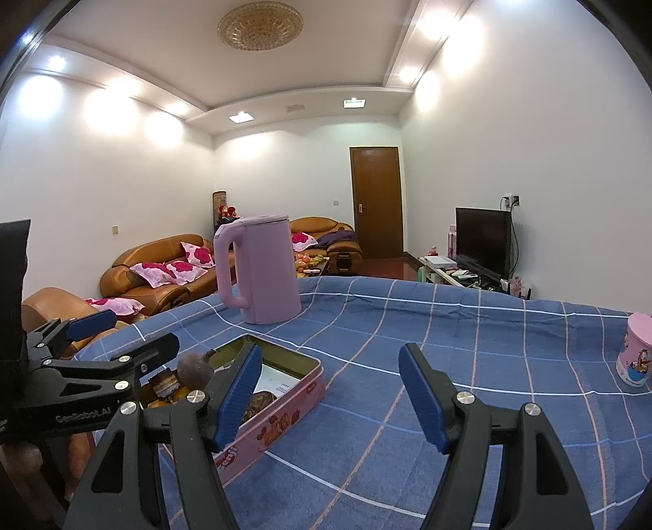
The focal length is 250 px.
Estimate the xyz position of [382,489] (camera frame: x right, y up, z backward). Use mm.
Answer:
(45, -177, -153)

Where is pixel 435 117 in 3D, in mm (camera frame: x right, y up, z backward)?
(1262, 1936, -2318)

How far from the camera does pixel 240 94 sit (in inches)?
110.76

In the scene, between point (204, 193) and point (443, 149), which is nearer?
point (443, 149)

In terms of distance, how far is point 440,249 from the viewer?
2872mm

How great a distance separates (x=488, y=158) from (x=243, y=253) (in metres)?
1.976

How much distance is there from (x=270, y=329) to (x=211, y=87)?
370.6cm

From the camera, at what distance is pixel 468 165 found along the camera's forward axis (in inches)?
72.53

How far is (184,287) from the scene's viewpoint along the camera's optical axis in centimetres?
204.1

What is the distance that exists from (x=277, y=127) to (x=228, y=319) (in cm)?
457.1

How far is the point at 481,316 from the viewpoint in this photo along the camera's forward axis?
14.70 inches

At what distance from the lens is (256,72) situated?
2308 millimetres

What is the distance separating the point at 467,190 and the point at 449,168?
449mm

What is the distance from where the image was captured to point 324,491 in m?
0.157

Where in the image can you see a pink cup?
(635, 352)

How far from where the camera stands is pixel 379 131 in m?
3.914

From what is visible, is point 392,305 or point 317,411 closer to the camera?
point 317,411

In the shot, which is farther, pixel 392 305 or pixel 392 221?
pixel 392 221
